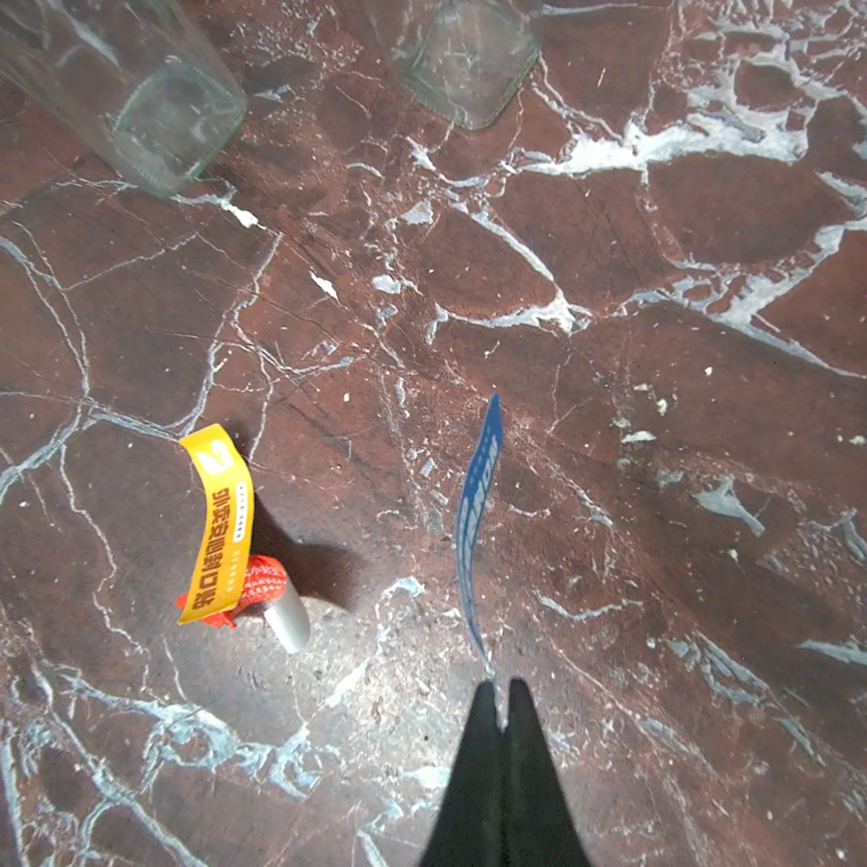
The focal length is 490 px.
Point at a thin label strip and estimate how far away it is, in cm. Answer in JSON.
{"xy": [218, 576], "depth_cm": 17.9}
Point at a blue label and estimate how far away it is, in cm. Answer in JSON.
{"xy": [493, 431], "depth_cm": 19.1}
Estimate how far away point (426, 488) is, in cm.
19.4
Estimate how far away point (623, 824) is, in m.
0.170
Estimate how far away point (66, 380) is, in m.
0.219
